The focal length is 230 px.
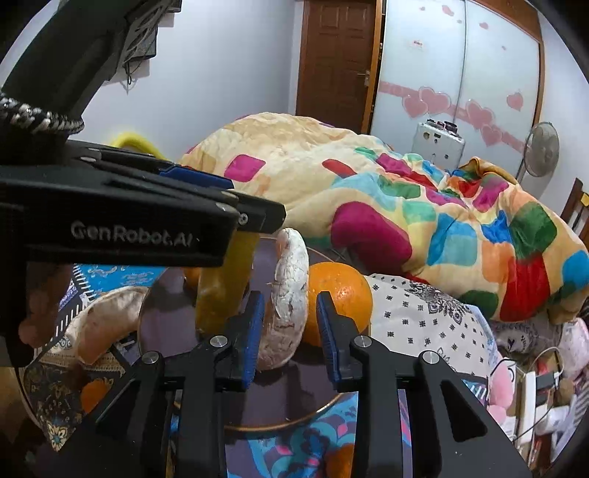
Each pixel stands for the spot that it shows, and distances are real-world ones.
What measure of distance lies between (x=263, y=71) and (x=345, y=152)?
1766 millimetres

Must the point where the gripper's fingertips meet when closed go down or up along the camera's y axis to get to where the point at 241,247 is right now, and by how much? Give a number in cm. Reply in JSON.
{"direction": "up", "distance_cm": 3.5}

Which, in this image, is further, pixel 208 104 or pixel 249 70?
pixel 249 70

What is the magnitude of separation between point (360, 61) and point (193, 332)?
8.730 feet

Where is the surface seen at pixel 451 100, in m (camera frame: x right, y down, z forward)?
(1.287, -1.128, 1.166)

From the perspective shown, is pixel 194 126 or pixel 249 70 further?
pixel 249 70

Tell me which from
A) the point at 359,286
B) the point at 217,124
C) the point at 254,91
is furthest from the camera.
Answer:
the point at 254,91

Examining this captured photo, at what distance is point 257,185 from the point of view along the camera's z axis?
47.7 cm

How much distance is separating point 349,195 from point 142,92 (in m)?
1.265

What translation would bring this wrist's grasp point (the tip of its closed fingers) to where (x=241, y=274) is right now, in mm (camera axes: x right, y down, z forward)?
(-29, -18, 7)

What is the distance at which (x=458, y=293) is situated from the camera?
1.087 ft

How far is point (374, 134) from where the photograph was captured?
1.669 meters

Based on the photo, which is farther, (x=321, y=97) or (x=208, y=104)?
(x=321, y=97)

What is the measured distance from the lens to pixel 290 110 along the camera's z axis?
2.438m

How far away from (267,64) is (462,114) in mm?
1820

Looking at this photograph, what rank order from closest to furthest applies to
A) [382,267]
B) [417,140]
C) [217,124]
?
[382,267] → [417,140] → [217,124]

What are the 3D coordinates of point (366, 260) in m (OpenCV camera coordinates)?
(0.137, 0.028, 0.383)

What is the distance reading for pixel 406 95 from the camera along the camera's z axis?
135.1cm

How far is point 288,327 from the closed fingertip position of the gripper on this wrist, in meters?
0.032

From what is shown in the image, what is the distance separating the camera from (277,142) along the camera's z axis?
607mm

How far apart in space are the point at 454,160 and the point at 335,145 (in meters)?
1.072

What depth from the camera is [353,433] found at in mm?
115

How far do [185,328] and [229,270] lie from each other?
88mm

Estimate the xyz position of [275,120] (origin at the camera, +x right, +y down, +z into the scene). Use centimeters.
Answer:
(-4.1, -40.9, 67.4)

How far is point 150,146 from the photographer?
1.044 metres

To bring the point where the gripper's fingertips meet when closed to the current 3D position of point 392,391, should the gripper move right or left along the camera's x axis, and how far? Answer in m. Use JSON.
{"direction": "right", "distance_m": 0.026}

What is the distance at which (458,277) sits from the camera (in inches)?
13.18
